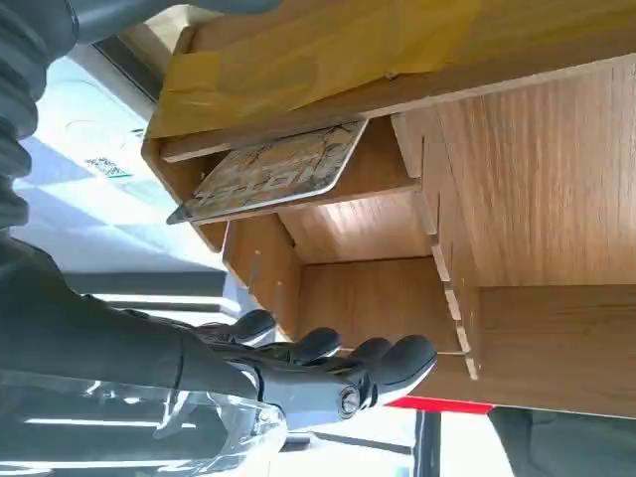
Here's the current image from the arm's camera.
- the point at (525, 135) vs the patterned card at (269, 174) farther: the point at (525, 135)
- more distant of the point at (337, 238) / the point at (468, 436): the point at (468, 436)
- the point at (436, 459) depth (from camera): 2947 mm
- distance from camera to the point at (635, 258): 193 mm
